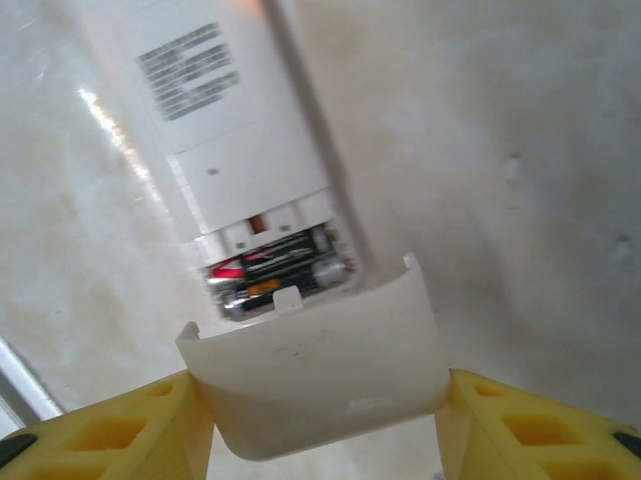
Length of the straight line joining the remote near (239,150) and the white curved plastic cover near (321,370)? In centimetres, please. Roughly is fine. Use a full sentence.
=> The white curved plastic cover near (321,370) lies at a distance from the remote near (239,150) of about 7 cm.
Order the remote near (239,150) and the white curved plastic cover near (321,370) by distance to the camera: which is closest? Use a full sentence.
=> Out of the remote near (239,150) and the white curved plastic cover near (321,370), closest to the camera is the white curved plastic cover.
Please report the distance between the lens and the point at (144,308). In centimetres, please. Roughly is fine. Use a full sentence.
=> The z-distance from the camera to the point at (144,308) is 15 cm.
